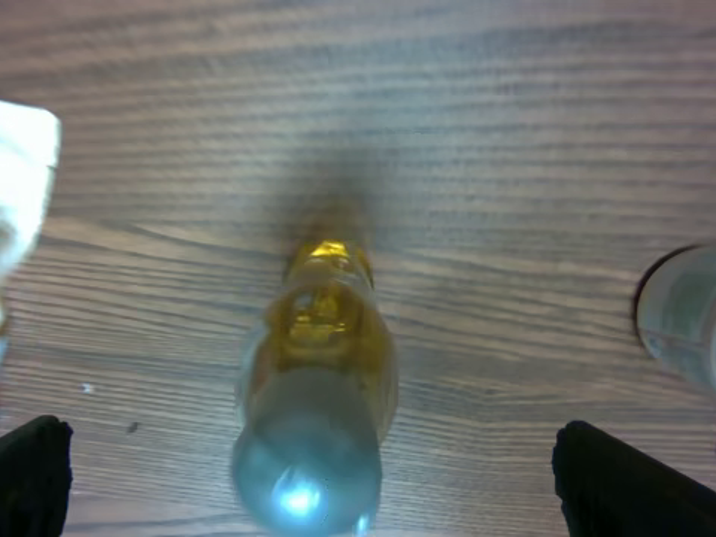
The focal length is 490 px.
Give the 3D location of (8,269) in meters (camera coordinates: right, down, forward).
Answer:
(-0.188, 0.000, 0.245)

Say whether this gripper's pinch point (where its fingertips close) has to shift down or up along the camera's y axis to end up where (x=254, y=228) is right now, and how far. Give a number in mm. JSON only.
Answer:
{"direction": "up", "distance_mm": 55}

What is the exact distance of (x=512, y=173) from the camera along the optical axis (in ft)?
0.81

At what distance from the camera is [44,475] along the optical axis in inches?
3.24

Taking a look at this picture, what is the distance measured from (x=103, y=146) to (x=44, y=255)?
68 mm

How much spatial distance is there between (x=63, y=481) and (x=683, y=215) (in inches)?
11.14

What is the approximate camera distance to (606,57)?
0.24 m

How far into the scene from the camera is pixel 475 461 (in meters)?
0.27

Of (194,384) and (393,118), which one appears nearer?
(393,118)

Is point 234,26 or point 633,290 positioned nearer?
point 234,26

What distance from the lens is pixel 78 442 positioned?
0.27m

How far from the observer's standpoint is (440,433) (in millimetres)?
270

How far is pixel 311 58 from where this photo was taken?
0.23 meters

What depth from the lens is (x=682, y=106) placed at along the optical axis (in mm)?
244

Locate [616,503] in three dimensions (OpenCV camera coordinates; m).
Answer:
(0.041, 0.037, 0.080)

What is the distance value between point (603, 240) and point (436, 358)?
0.342 feet

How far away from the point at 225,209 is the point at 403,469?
0.567 ft

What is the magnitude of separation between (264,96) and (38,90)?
0.379 feet

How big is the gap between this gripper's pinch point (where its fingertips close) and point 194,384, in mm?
189

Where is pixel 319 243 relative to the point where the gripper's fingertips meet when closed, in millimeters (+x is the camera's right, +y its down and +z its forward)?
(-13, -47, 155)

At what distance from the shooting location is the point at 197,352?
25.9cm

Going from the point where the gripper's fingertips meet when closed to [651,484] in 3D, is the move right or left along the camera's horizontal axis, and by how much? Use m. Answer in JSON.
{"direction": "right", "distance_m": 0.049}

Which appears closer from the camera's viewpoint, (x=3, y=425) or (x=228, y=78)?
(x=228, y=78)

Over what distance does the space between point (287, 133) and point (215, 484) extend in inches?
7.87

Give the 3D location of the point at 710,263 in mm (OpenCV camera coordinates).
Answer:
(158, -2, 227)
